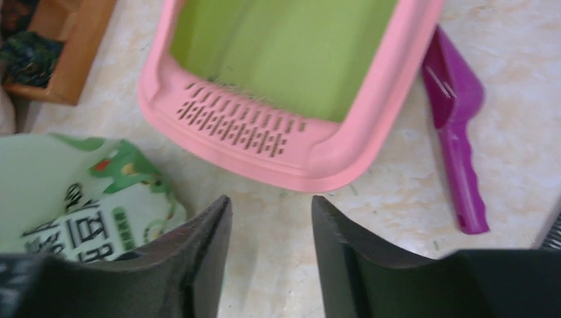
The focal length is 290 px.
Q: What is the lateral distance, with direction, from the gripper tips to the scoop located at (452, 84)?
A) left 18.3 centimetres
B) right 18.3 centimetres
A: B
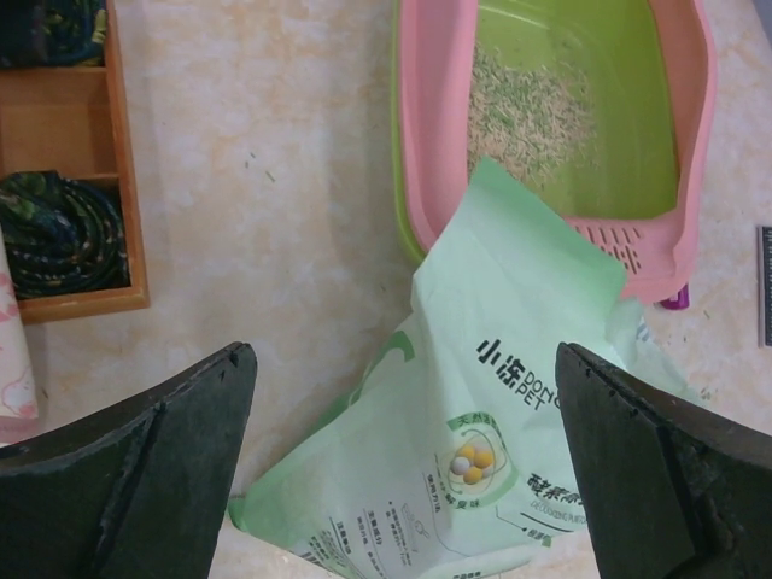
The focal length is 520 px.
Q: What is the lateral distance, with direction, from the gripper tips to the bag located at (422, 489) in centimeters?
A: right 1.0 centimetres
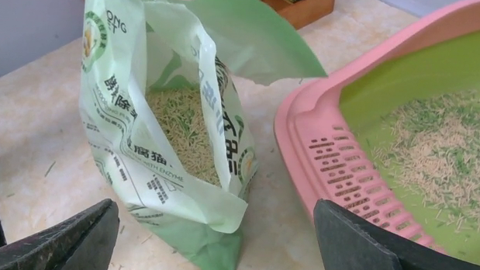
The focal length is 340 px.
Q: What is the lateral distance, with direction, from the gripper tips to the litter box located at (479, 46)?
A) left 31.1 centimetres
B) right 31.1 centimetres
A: B
